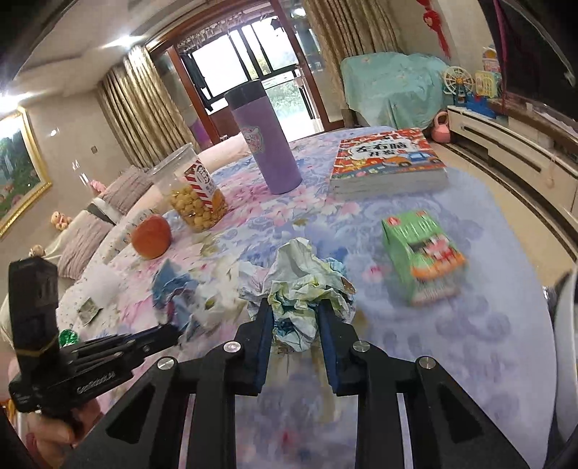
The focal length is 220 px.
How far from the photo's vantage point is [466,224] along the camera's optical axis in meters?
0.167

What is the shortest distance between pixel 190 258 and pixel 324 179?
23.9cm

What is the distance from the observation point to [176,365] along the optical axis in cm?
6.2

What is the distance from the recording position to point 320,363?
0.135m

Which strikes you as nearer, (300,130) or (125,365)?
(125,365)

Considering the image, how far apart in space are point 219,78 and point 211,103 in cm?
43.5

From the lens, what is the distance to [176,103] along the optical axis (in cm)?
187.7

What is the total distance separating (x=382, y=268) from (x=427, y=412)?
0.141 m

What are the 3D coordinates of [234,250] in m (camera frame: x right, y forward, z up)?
(-0.074, 0.275, -0.005)

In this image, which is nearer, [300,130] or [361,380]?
[361,380]

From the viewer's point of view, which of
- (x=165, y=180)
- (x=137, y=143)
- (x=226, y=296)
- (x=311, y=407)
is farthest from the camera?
(x=137, y=143)

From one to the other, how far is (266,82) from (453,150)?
273.3 centimetres

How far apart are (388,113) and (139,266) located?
1.654 metres

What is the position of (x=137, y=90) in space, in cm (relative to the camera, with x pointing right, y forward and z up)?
(-169.2, 147.2, 171.0)

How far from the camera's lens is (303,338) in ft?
0.360

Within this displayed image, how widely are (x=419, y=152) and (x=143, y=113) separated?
2.613 m

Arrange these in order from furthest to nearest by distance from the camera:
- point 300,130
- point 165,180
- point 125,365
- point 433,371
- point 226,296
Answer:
point 300,130, point 165,180, point 226,296, point 125,365, point 433,371

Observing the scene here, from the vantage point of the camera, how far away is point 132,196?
1498 mm

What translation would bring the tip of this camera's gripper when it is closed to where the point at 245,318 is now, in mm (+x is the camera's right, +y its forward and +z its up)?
(-43, 57, -27)

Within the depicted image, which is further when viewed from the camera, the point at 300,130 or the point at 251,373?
the point at 300,130

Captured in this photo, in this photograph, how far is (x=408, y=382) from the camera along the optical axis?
0.189ft

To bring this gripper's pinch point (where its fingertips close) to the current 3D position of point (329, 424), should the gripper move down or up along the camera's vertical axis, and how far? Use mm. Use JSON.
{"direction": "down", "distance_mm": 73}

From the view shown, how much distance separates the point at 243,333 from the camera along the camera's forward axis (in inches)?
3.48

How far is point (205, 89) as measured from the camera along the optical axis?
8.088 feet

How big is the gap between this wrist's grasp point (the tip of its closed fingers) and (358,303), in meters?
0.058

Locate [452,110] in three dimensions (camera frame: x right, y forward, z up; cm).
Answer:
(110.5, 100.2, 94.6)

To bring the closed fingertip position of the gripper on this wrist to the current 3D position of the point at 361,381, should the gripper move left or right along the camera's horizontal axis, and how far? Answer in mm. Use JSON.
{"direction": "right", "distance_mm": 22}
